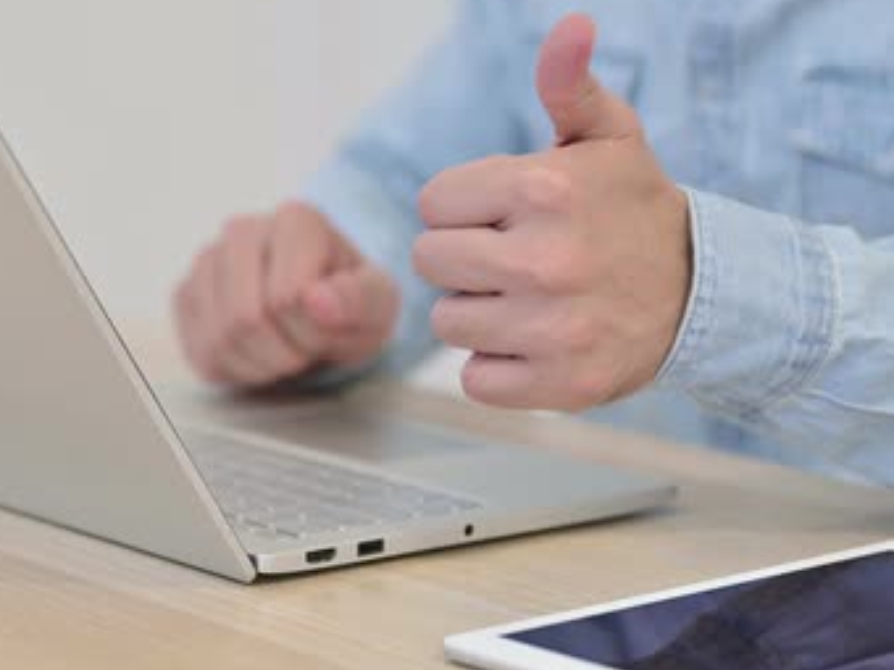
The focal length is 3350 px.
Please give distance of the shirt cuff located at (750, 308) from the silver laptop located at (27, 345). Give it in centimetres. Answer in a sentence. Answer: The 3D distance between the shirt cuff located at (750, 308) and the silver laptop located at (27, 345) comes to 26.3 centimetres.
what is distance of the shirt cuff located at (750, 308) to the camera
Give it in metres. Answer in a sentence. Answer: The estimated depth of the shirt cuff located at (750, 308) from the camera is 1.213 metres.
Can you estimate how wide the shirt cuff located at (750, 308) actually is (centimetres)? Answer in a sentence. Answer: The real width of the shirt cuff located at (750, 308) is roughly 7.4 centimetres.
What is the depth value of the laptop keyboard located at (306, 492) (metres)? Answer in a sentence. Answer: Measured from the camera, the laptop keyboard located at (306, 492) is 1.255 metres away.
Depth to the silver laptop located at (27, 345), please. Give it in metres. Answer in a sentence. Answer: The range from the camera to the silver laptop located at (27, 345) is 1.180 metres.
